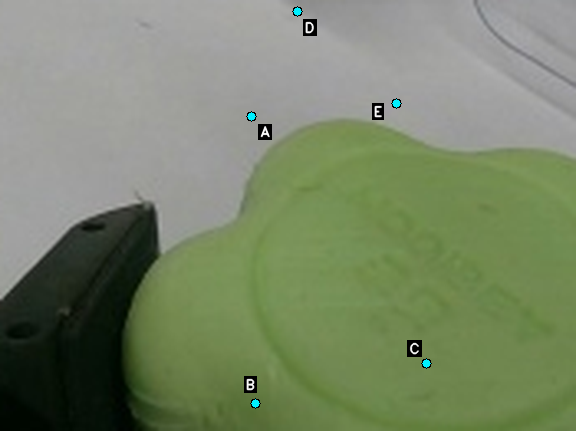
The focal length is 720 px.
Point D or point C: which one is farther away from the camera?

Point D

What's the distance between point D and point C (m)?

0.127 m

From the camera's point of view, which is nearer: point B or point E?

Point B

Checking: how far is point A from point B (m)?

0.103 m

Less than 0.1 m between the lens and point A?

Nope

